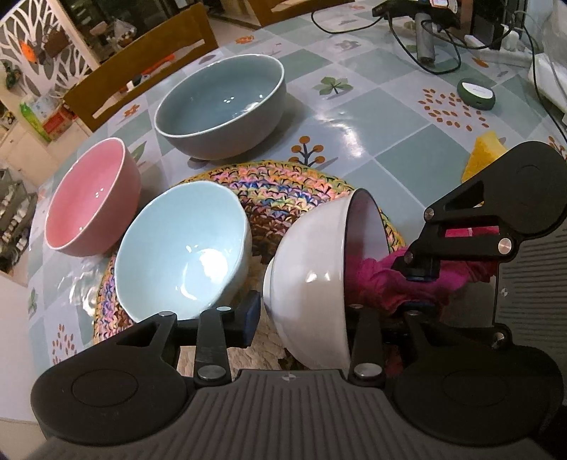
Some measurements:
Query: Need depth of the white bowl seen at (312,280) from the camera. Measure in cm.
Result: 10.7 cm.
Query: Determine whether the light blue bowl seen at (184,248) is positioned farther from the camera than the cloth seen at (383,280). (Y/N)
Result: Y
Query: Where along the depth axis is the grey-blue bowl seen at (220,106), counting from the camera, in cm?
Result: About 31.6 cm from the camera.
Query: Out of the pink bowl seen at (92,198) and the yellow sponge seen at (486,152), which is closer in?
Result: The closer one is the yellow sponge.
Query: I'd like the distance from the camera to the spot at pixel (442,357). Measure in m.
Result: I'd estimate 0.060 m.
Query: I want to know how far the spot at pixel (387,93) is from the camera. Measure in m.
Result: Around 0.305 m.
